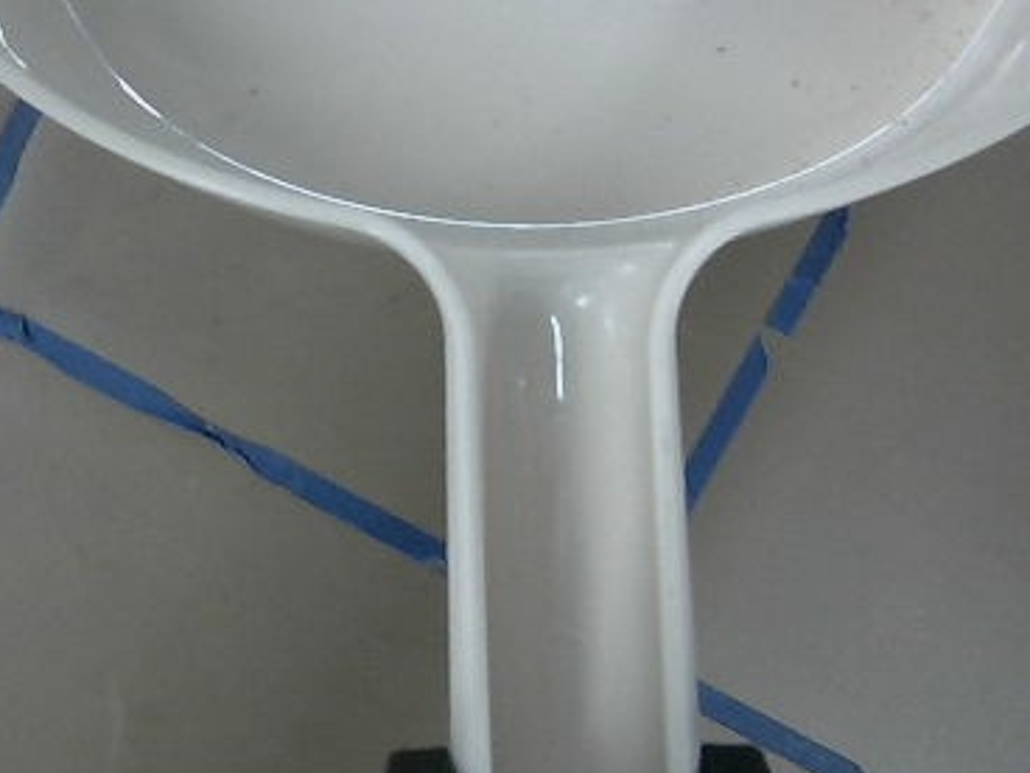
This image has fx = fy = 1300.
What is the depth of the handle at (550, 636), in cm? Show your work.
Actual size: about 2.9 cm
Opposite edges: (451, 641), (689, 630)
Size in pixels = sqrt((689 - 451)^2 + (641 - 630)^2) = 238 px
Distance from the camera = focal length * actual size / size in pixels = 1300 * 2.9 / 238 = 15.8 cm
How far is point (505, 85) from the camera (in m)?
0.239
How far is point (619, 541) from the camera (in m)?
0.164
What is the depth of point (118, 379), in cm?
39.5
